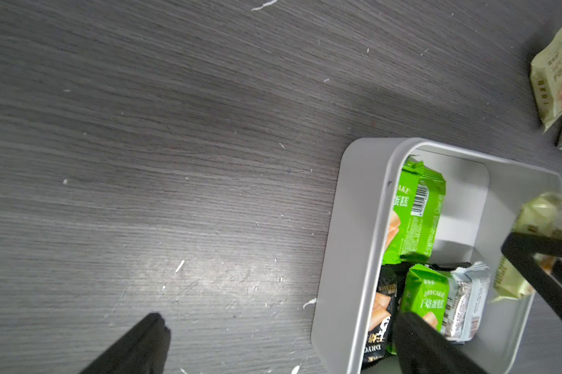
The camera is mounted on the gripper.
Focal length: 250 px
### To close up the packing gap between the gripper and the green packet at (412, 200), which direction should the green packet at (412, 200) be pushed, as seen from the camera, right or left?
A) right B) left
B) left

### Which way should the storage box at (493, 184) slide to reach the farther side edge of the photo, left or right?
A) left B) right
A) left

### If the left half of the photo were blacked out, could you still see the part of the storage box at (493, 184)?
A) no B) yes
B) yes

